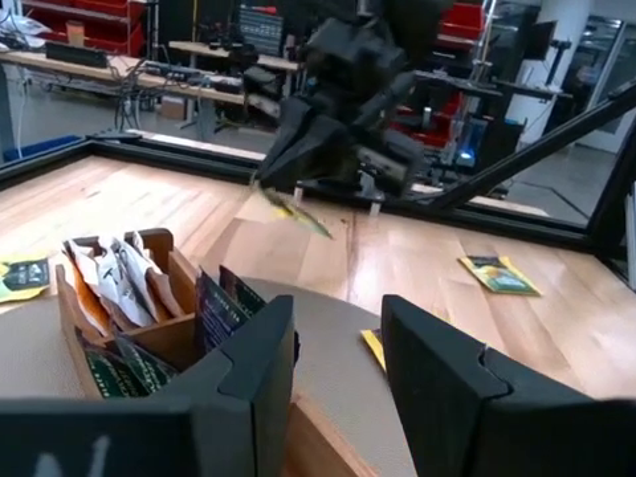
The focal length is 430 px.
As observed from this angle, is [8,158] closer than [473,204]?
No

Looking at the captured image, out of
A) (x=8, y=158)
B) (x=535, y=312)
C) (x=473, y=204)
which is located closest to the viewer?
(x=535, y=312)

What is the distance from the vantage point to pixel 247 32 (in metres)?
3.83

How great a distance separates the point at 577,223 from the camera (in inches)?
25.26

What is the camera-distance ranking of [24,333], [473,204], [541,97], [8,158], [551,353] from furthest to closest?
[541,97] > [8,158] > [473,204] > [551,353] > [24,333]

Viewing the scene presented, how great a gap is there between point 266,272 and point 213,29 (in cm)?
407.2

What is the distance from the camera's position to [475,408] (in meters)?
0.06

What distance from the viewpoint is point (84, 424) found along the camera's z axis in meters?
0.03

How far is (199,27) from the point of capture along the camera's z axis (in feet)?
12.69

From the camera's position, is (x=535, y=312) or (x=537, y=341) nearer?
(x=537, y=341)

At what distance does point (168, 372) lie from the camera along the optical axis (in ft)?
0.67

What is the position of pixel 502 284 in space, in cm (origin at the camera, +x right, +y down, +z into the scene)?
(19.4, 4.8, 45.7)

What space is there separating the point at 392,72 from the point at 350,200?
0.25 meters

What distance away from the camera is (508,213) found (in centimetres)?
64.0

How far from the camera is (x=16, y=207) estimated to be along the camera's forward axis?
0.42m

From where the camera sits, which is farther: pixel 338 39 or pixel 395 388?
pixel 338 39

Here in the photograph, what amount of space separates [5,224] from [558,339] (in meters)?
0.52

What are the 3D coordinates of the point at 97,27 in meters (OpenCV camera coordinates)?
(-1.956, -1.874, 3.707)

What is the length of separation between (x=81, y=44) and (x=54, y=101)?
1.88 m

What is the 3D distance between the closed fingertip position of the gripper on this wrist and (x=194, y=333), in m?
0.15

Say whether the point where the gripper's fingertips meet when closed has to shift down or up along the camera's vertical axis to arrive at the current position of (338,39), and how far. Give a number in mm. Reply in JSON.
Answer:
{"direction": "up", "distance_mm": 177}

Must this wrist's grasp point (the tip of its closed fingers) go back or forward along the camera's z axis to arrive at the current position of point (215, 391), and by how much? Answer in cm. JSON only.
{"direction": "back", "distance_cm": 5.0}

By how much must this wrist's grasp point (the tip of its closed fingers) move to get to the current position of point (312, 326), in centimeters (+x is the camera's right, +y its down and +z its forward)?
(-1.0, 4.8, 22.4)

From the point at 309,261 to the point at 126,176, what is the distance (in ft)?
0.95

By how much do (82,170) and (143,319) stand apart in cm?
40.1

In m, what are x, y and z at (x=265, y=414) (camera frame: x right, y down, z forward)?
(-0.009, 0.028, 0.069)

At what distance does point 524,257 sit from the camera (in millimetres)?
543
